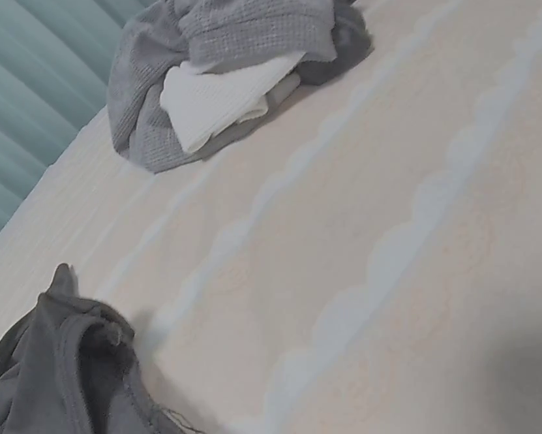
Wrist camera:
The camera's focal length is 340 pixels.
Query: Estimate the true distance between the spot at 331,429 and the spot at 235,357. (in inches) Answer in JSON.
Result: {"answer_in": 1.8}
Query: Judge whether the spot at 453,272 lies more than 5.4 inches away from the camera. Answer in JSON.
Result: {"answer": false}
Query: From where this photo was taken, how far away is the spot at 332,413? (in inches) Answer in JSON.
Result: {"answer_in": 3.3}
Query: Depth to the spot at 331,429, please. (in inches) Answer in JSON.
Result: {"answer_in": 3.2}
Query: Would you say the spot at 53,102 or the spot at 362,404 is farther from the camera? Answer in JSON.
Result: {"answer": "spot at 53,102"}
